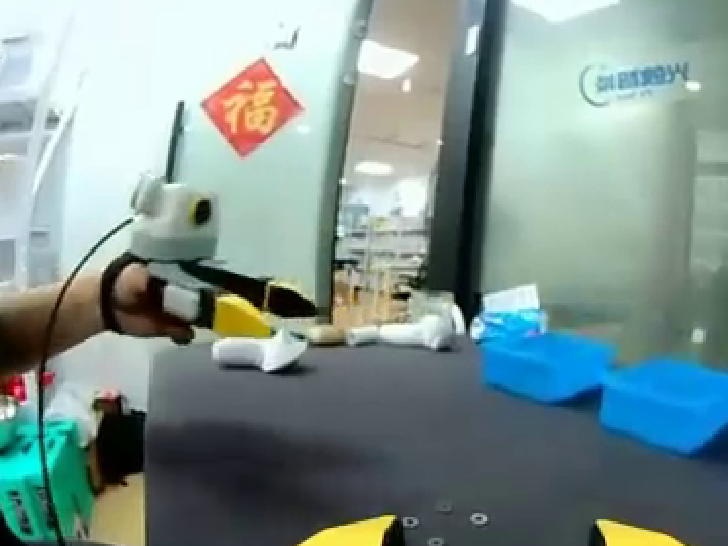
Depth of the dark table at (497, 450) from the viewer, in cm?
33.5 centimetres

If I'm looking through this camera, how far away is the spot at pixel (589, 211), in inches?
28.2 inches

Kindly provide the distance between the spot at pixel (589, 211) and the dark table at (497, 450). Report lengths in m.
0.557 metres

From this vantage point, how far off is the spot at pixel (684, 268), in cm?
53.8 centimetres

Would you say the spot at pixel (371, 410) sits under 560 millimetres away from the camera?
yes

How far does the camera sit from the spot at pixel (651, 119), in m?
0.593 metres

